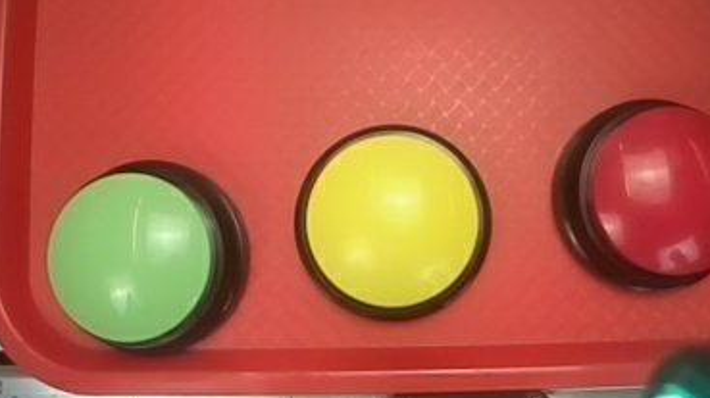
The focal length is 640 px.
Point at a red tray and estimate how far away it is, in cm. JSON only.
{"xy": [216, 0], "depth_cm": 30.1}
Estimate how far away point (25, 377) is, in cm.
28.9
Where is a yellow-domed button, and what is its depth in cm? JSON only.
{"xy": [391, 220], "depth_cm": 26.2}
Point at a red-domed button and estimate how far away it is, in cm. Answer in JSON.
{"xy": [672, 191], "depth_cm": 26.3}
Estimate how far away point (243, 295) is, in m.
0.292
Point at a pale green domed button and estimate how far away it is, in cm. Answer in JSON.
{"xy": [131, 256], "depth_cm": 25.7}
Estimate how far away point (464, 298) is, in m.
0.294
